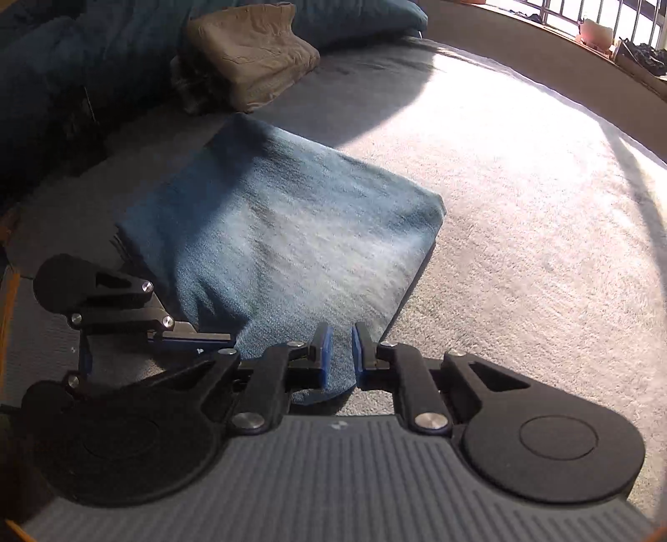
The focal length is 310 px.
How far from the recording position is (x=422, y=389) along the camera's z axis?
0.232 ft

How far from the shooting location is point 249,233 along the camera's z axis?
0.246 m

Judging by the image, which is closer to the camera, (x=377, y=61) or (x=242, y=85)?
(x=242, y=85)

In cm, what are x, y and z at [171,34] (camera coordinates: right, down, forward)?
(-31.1, -41.6, 39.8)

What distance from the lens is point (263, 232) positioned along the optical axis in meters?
0.246

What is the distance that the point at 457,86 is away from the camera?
512 mm

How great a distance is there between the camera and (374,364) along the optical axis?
0.315ft

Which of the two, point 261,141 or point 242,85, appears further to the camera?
point 242,85

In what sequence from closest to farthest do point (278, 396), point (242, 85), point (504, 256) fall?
point (278, 396) → point (504, 256) → point (242, 85)

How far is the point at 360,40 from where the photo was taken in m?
0.647

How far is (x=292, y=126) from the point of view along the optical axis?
405mm

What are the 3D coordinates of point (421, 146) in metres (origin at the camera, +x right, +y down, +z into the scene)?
(0.104, -0.144, 0.369)

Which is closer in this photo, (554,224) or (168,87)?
(554,224)

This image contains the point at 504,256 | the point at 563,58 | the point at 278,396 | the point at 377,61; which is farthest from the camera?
the point at 563,58

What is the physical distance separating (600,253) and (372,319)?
0.916 ft

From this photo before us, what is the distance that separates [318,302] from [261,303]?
4.1cm

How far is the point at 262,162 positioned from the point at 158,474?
280mm

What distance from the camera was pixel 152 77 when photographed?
42.4cm

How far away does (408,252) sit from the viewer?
23.9cm

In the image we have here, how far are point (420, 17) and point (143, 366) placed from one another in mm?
979

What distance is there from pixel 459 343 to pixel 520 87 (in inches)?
26.02

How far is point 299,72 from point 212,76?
17.1 centimetres

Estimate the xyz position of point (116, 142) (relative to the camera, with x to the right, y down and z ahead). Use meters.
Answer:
(-0.406, -0.212, 0.429)
